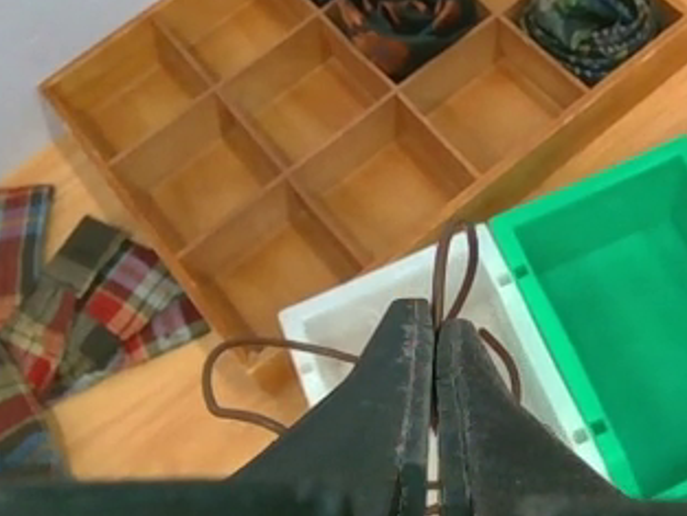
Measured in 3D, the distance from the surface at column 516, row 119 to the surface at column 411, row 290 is 16.2 cm.
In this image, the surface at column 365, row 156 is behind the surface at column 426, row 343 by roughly 48.3 cm.
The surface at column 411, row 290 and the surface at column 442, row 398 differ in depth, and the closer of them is the surface at column 442, row 398.
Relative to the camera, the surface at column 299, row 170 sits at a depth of 58.0 cm.
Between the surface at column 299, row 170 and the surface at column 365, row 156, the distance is 5.3 cm.
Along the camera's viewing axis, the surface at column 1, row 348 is 60.9 cm out.
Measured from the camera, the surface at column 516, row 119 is 60.7 cm away.
